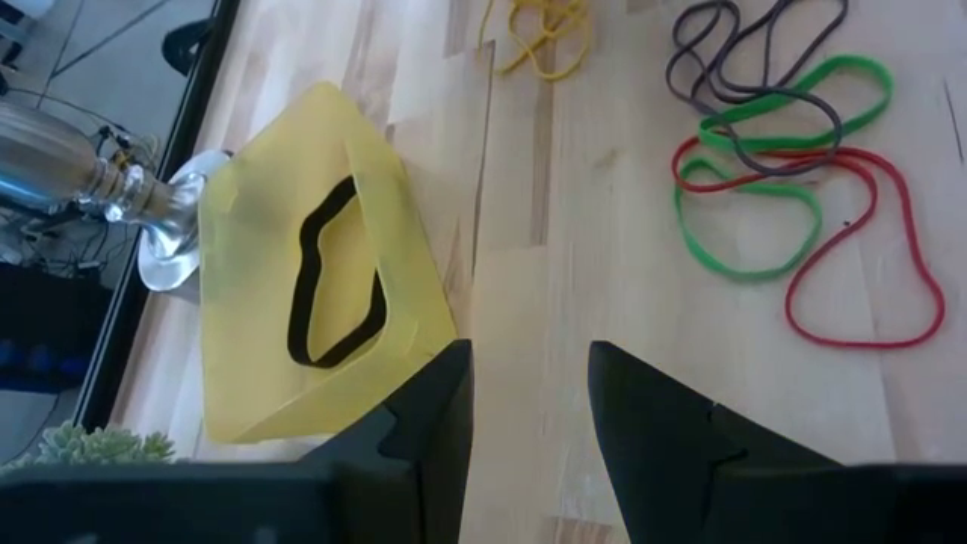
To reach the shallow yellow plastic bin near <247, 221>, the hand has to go left.
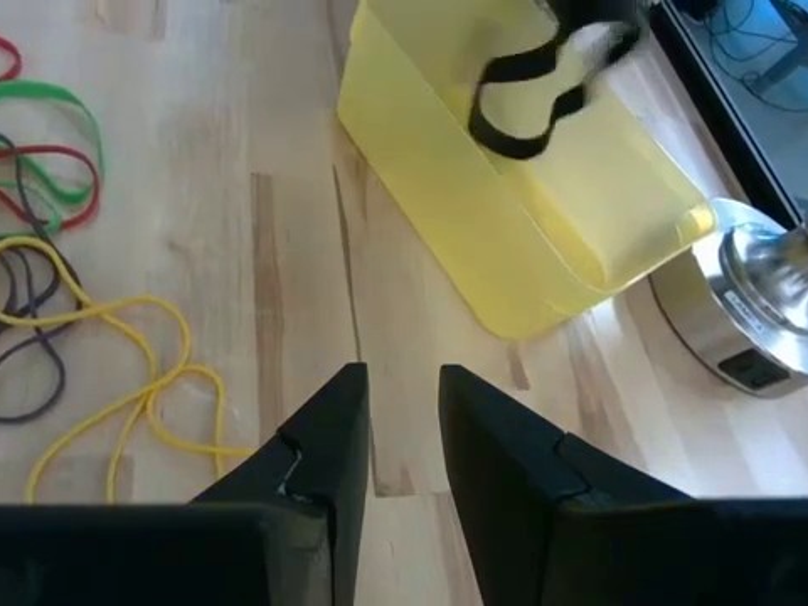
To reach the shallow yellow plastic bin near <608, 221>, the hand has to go right.
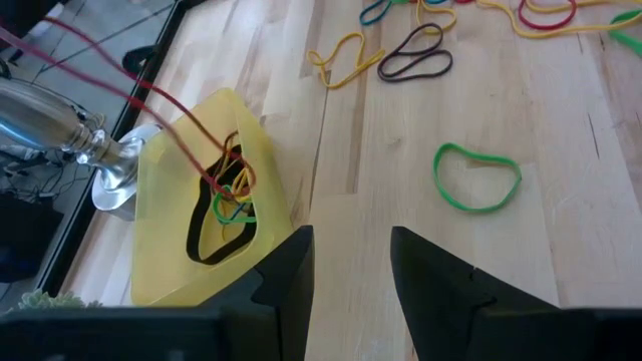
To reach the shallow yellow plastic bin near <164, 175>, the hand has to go left.
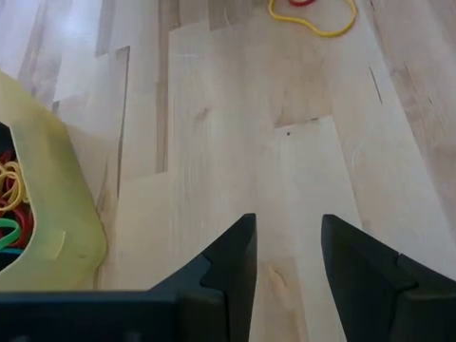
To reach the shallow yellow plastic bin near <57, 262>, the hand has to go left.
